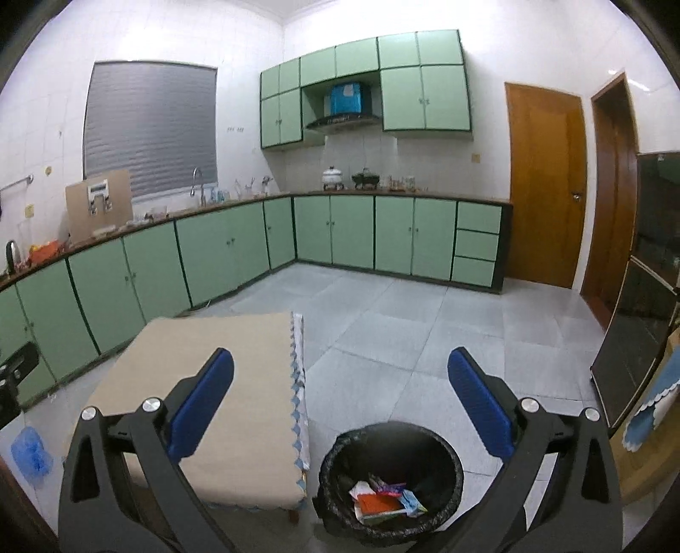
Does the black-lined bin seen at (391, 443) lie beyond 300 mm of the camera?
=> yep
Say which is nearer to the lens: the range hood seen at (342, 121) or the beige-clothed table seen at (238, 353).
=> beige-clothed table
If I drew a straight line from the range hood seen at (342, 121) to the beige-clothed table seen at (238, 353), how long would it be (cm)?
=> 228.3
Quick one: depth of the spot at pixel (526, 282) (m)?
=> 2.107
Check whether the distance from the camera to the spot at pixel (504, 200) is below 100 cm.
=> nope
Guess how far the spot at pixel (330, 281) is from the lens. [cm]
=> 234.7
